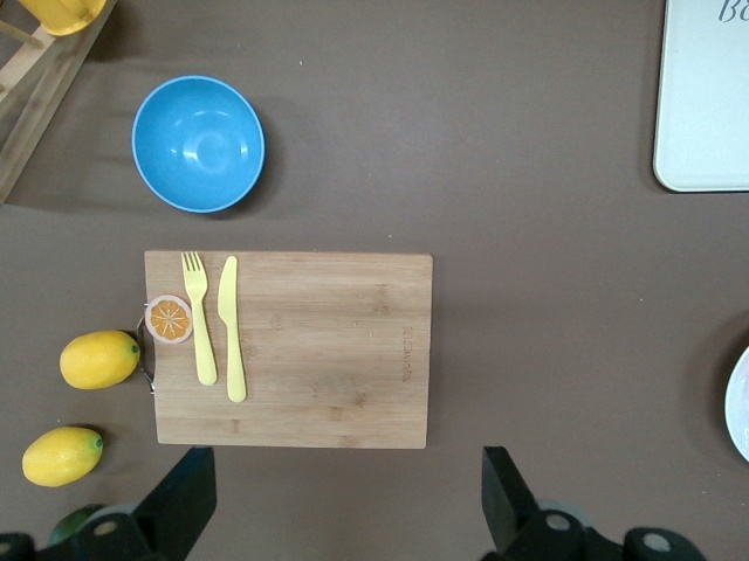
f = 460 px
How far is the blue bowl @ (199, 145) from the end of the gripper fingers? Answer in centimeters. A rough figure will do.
The fingertips are 44 centimeters from the blue bowl @ (199, 145).
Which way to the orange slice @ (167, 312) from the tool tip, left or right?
Left for the orange slice @ (167, 312).
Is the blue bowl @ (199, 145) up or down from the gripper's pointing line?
For pointing at the blue bowl @ (199, 145), the required vertical shift in the gripper's own frame is up.
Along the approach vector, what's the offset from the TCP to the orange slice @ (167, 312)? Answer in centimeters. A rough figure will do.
The orange slice @ (167, 312): 37 centimeters.
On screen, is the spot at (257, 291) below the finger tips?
No.
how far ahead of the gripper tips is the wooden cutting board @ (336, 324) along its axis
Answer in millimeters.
Approx. 370 millimeters.
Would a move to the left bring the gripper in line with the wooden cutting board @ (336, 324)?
Yes
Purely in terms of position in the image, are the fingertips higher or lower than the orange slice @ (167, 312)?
The fingertips are lower in the image.
